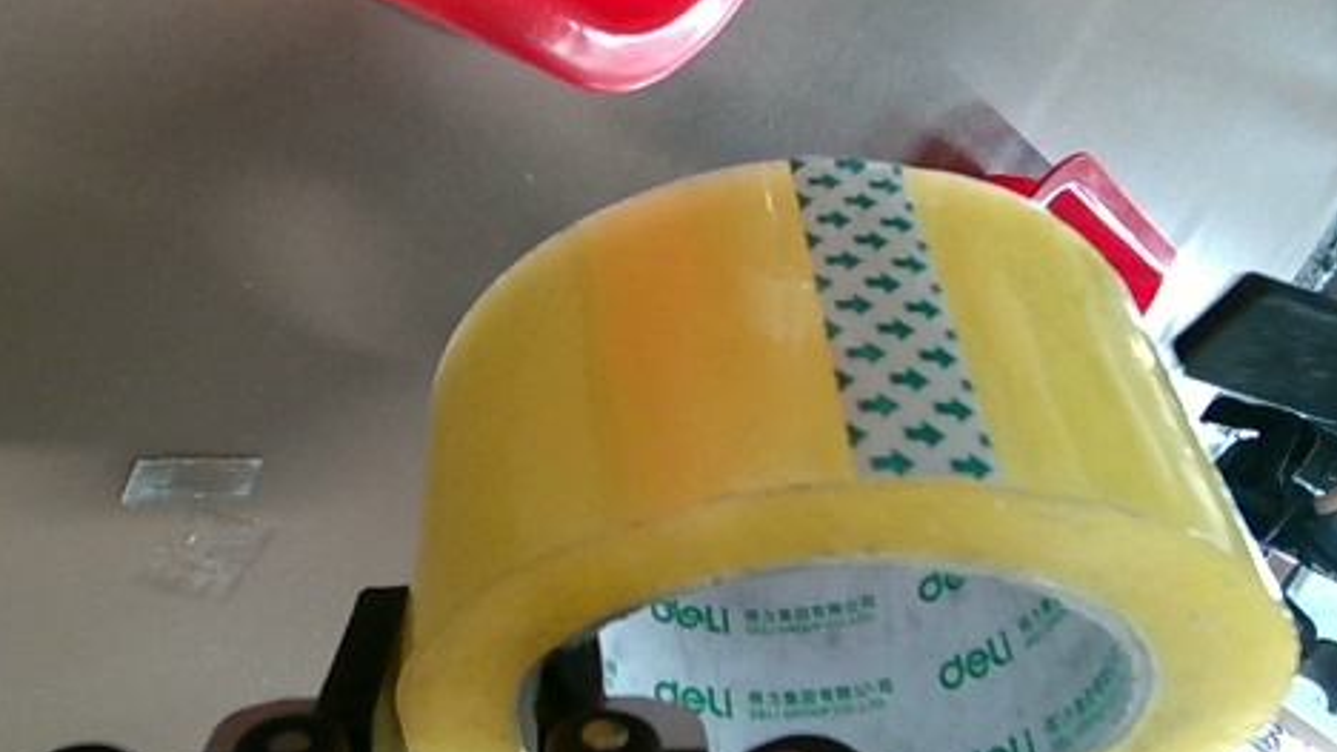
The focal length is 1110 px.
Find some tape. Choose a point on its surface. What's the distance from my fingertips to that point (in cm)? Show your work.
Where the fingertips would meet: pixel (476, 651), depth: about 16.4 cm
Tape: pixel (767, 450), depth: about 11.1 cm
Ahead = object depth - fingertip depth = 11.1 - 16.4 = -5.3 cm
Right of the fingertips: about 3.2 cm
Down from the fingertips: about -4.0 cm
Straight-line distance = sqrt(ahead^2 + right^2 + down^2) = sqrt((-5.3)^2 + 3.2^2 + (-4.0)^2) = 7.4 cm
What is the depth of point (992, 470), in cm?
10.7
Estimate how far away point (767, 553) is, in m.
0.113
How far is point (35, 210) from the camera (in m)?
0.185
